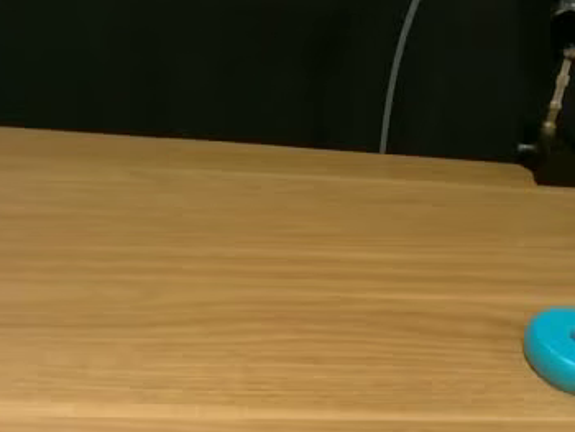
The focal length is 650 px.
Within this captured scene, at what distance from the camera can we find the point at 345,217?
0.49 metres

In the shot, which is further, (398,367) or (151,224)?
(151,224)

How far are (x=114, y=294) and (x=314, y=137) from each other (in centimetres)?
38.0

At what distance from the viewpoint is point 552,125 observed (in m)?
0.61

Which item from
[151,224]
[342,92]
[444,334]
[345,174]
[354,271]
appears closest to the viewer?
[444,334]

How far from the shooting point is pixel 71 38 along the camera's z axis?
2.178 feet

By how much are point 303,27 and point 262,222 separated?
270 mm

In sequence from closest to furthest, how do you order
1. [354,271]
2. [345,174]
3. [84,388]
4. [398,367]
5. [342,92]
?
[84,388]
[398,367]
[354,271]
[345,174]
[342,92]

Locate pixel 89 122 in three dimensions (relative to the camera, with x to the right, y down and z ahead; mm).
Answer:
(-204, -96, 702)

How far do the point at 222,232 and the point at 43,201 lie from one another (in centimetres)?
13.3

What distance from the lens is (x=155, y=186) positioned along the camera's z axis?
516mm

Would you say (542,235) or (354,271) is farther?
(542,235)

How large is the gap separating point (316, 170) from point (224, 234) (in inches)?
5.52

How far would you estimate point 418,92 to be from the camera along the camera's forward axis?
0.69 meters

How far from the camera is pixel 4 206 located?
1.547ft

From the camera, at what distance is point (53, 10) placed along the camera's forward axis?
0.65 meters

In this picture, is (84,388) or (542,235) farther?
(542,235)

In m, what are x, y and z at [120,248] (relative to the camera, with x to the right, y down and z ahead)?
(-0.108, 0.022, 0.430)

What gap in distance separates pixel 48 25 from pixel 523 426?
57.2 cm

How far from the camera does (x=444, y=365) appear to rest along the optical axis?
0.34 meters

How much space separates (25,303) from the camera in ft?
1.22

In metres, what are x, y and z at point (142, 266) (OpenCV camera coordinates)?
(-0.091, 0.033, 0.413)

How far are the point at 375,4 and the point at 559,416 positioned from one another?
1.520ft
